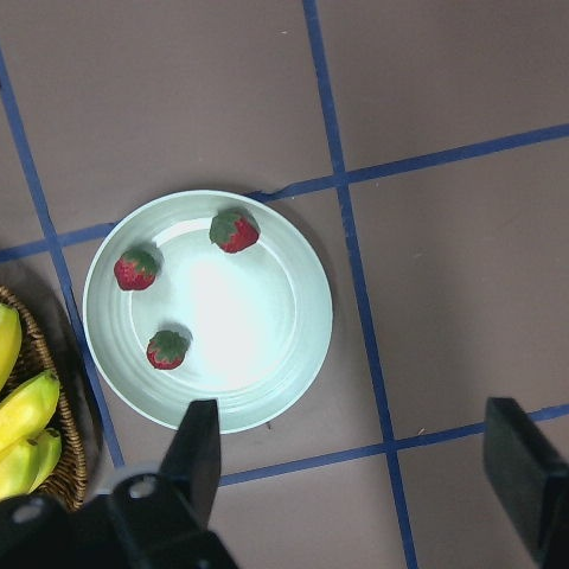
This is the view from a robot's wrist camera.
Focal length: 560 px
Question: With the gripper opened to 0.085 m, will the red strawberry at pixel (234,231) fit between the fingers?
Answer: Yes.

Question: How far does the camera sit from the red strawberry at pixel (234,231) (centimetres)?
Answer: 42.1 cm.

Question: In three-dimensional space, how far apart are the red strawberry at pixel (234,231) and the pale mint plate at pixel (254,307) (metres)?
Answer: 0.071 m.

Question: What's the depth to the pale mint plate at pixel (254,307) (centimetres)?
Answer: 45.9 cm.

